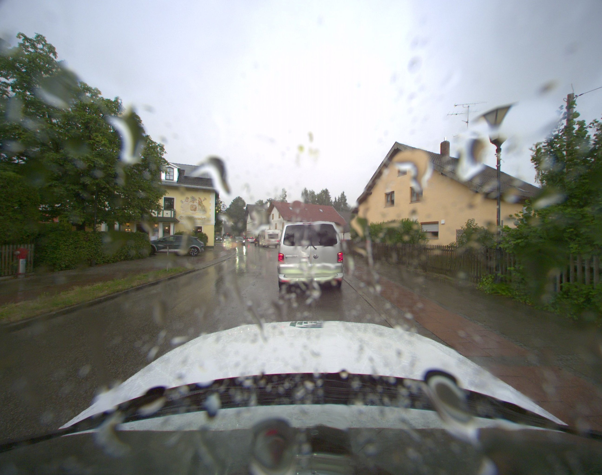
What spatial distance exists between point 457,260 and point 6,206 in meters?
14.0

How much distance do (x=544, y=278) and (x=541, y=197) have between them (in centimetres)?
170

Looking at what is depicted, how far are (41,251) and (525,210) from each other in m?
15.4

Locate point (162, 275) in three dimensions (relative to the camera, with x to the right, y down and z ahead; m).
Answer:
(-5.92, 1.60, 9.36)

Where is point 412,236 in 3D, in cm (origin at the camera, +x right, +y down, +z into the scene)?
(469, 1, 982)

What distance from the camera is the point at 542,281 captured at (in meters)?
4.45

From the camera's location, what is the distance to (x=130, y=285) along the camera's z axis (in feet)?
23.4

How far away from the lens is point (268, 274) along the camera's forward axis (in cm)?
589

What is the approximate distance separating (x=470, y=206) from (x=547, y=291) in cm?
1017

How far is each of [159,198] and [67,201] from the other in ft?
13.2

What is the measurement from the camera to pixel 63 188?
8.71 m

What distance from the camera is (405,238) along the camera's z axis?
33.4 ft

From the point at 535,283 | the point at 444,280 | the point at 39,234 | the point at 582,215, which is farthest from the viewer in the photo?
the point at 39,234

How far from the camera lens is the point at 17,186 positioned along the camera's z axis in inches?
281

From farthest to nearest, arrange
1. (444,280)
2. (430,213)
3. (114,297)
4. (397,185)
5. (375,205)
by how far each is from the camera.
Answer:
(375,205) > (397,185) > (430,213) > (444,280) > (114,297)

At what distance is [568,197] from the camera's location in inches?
169

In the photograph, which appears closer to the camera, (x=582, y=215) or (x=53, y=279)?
(x=582, y=215)

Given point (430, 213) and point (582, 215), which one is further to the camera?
point (430, 213)

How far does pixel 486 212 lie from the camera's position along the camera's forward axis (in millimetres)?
12558

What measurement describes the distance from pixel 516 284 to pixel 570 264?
989mm

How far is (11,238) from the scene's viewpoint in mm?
7229

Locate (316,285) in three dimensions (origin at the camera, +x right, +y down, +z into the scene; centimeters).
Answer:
(29, 127, 591)

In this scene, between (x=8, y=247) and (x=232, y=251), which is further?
(x=232, y=251)
